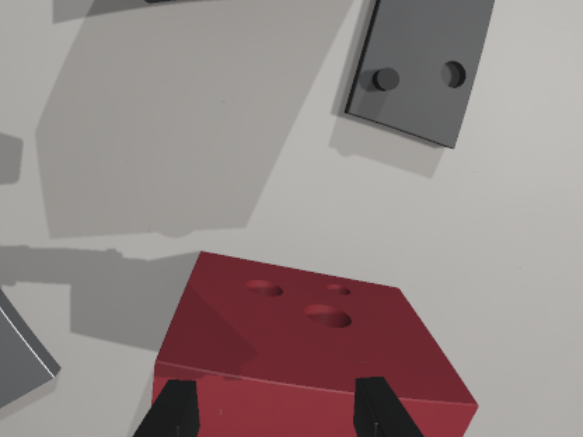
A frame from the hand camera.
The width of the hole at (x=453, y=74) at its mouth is 1.4 cm.
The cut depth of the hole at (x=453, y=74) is 0.8 cm.
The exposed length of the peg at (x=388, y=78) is 1.0 cm.
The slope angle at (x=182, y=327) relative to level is 90 degrees.
